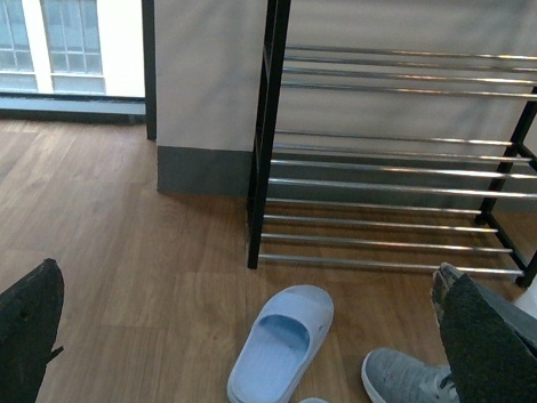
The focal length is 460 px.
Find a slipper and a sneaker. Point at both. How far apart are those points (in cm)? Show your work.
Slipper: pixel (293, 322), depth: about 66.6 cm
Sneaker: pixel (413, 393), depth: about 57.1 cm
Difference in the image plane: about 14.7 cm
Depth difference = 66.6 - 57.1 = 9.5 cm
Distance = sqrt(difference in the image plane^2 + depth difference^2) = sqrt(14.7^2 + 9.5^2) = 17.5 cm
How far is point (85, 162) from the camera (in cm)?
114.0
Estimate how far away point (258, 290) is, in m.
0.77
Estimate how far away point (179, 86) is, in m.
0.86
